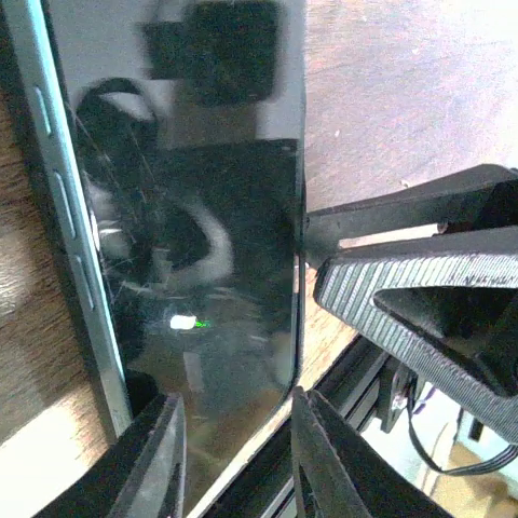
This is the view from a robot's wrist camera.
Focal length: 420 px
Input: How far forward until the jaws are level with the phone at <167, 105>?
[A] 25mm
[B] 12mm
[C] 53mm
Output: B
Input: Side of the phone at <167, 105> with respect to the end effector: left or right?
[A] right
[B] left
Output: B
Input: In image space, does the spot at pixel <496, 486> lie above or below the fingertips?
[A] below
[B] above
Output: A
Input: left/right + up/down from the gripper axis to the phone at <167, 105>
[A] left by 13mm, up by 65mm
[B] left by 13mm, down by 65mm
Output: A
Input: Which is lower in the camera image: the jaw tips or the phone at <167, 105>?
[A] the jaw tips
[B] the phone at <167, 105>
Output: A
